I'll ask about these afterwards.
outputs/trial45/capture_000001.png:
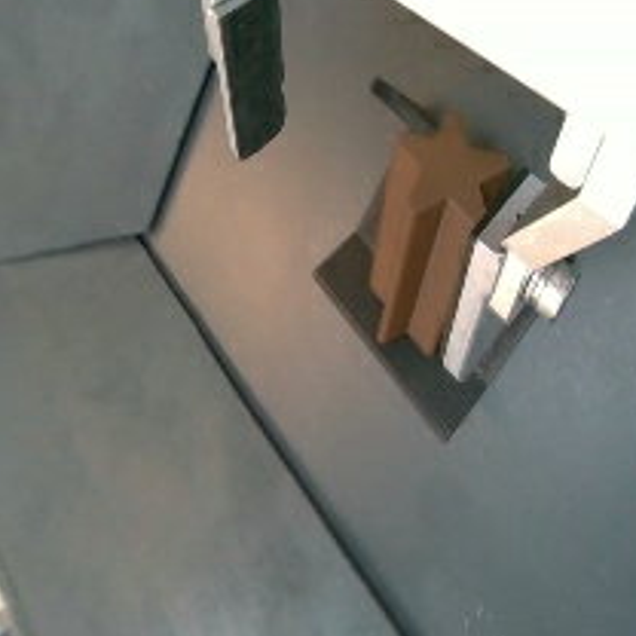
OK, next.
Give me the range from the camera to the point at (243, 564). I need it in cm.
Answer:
Estimated at 36.0 cm.
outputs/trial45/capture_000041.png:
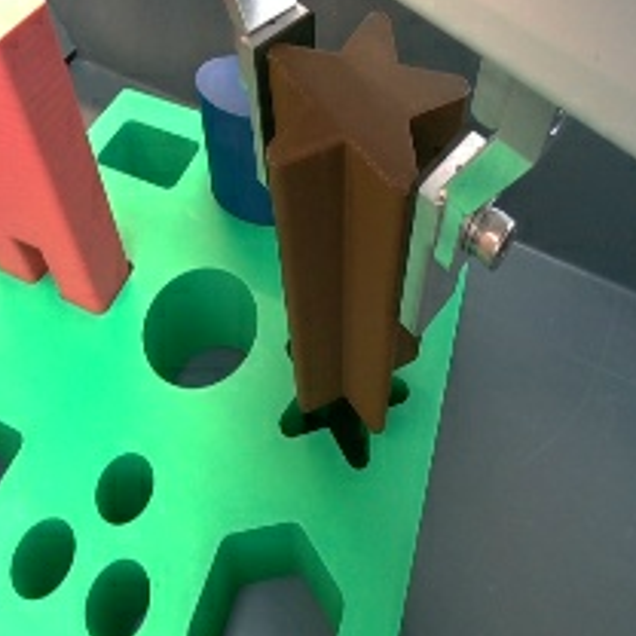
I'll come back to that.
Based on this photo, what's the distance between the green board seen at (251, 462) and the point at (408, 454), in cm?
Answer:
Approximately 6.3 cm.
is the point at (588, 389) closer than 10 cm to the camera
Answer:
Nope
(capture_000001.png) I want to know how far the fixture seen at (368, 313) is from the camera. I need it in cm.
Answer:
Around 31.3 cm.
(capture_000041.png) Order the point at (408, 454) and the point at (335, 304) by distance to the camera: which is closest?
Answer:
The point at (335, 304) is nearer.
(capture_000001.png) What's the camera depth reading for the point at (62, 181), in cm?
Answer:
That's 42.6 cm.
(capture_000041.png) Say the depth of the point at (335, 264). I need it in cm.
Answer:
13.9 cm from the camera.
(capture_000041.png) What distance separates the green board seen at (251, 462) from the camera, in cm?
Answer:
The camera is 19.0 cm from the green board seen at (251, 462).
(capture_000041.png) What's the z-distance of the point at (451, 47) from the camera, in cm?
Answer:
Its depth is about 29.1 cm.
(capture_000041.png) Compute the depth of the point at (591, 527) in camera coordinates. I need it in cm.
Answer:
Maybe 23.0 cm.
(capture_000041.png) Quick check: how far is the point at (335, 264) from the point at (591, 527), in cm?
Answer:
It's about 18.2 cm.
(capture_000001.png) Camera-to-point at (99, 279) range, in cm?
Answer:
Looks like 44.6 cm.
